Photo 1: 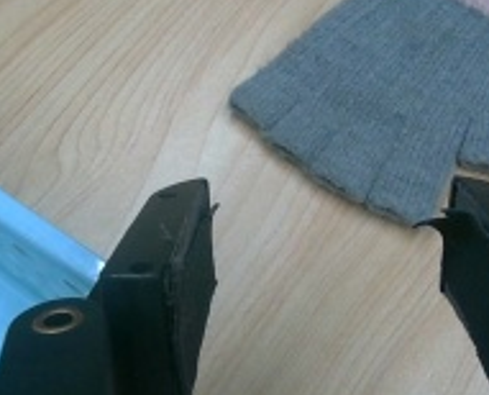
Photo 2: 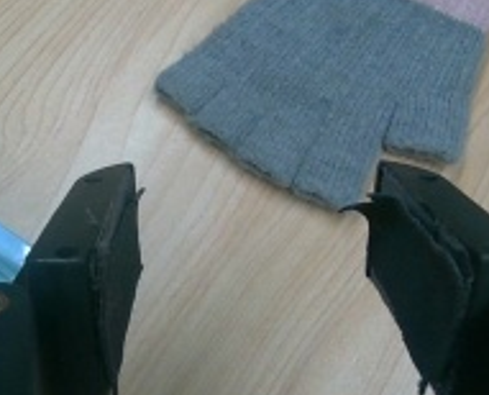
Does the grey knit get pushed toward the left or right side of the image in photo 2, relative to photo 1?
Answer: Left
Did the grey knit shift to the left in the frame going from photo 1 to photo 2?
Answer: Yes
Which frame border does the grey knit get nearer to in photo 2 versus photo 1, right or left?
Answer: Left
